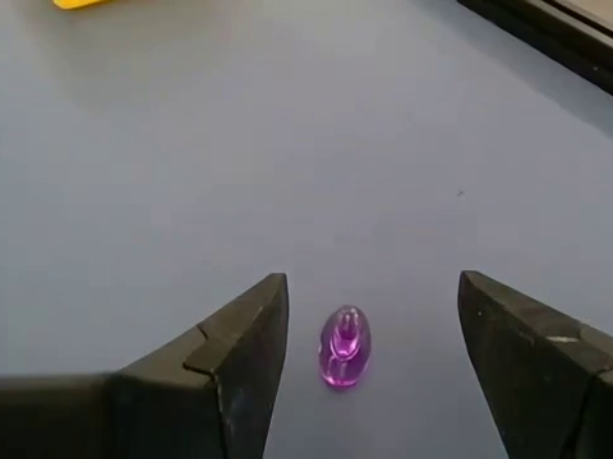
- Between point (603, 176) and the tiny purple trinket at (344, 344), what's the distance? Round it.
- It comes to 13 centimetres.
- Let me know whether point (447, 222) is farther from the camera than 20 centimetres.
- No
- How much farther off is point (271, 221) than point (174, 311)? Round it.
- About 2 centimetres.
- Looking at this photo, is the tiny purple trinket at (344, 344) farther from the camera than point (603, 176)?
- No
